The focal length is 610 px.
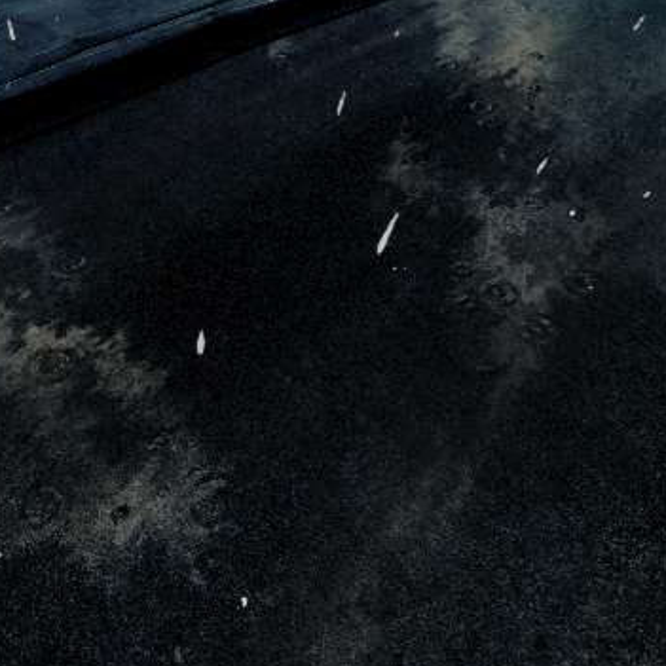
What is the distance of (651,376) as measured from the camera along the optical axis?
11.8ft

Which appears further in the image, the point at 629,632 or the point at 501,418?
the point at 501,418

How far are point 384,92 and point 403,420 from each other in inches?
161

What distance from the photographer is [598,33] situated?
6988mm

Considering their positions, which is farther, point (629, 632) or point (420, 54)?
point (420, 54)

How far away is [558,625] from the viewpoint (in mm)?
2747

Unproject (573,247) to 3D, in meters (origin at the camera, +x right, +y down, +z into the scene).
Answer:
(1.82, -0.65, 4.42)

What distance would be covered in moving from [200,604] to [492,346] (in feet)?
7.23

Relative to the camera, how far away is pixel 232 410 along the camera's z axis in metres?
3.67

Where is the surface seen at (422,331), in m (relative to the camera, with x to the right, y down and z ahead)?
(0.60, -0.02, 3.97)

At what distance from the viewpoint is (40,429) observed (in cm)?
368

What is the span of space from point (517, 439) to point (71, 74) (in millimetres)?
5760

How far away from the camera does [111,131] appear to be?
6002 millimetres

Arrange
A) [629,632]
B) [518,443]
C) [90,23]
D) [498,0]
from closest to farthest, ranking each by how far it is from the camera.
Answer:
[629,632], [518,443], [90,23], [498,0]

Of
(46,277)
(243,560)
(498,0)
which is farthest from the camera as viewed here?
(498,0)

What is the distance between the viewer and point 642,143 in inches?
209

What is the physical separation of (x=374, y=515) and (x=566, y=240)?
8.59ft

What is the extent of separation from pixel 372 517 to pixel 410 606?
46 cm

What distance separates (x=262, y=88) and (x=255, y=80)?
0.21 meters

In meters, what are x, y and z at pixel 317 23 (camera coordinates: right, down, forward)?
(-0.18, -3.96, 7.55)

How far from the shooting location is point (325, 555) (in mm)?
3049

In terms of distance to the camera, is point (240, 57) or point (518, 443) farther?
point (240, 57)

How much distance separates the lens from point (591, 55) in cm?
658
